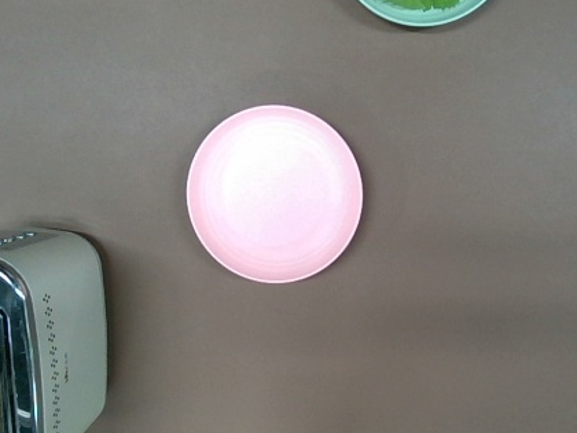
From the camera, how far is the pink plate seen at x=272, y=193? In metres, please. approx. 0.619 m
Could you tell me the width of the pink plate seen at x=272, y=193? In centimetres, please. approx. 20.0 cm
